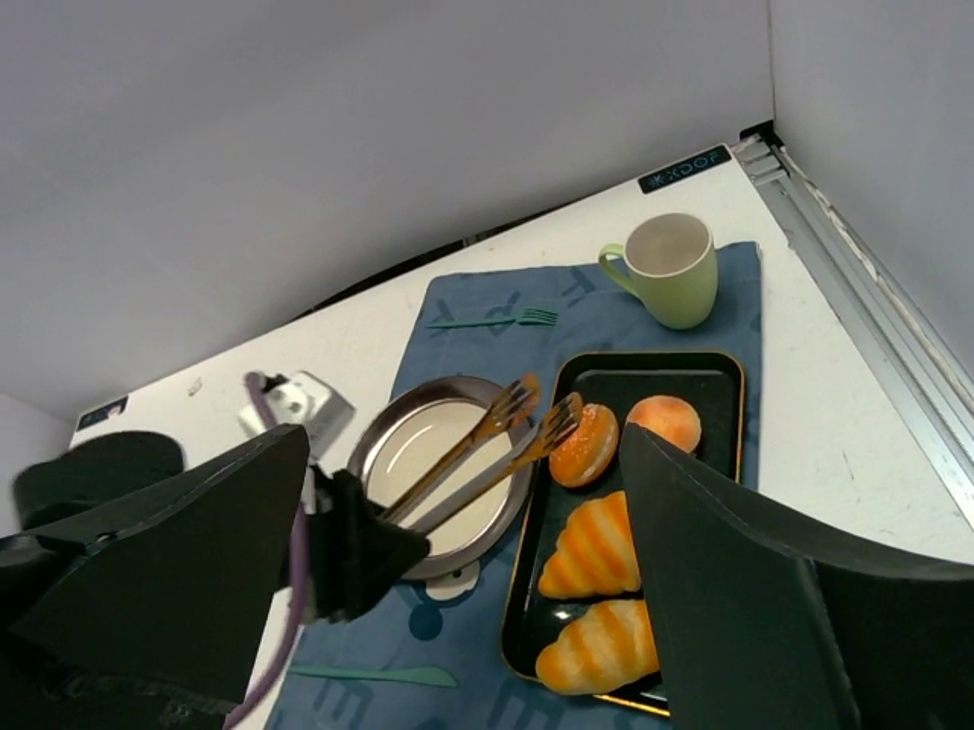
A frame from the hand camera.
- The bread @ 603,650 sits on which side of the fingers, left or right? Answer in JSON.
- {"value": "right"}
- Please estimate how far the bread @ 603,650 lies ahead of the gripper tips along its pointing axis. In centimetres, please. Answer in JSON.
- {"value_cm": 3.8}
